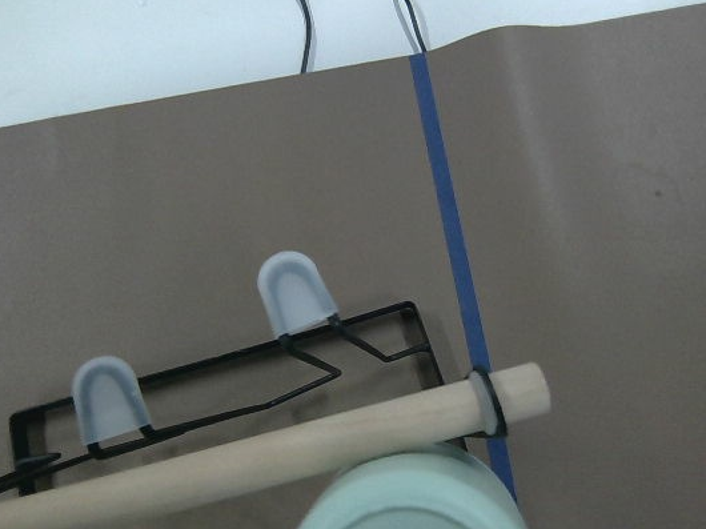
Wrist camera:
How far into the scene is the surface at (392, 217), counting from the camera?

The z-distance from the camera to the surface at (392, 217) is 363 millimeters.

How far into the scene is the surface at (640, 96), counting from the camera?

The z-distance from the camera to the surface at (640, 96) is 371 millimeters.

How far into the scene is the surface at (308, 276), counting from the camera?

The z-distance from the camera to the surface at (308, 276) is 190 millimeters.

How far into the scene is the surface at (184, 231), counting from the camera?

The z-distance from the camera to the surface at (184, 231) is 371 millimeters.

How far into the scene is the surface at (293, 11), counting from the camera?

The z-distance from the camera to the surface at (293, 11) is 524 millimeters.

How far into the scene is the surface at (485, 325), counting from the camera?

The z-distance from the camera to the surface at (485, 325) is 341 millimeters.

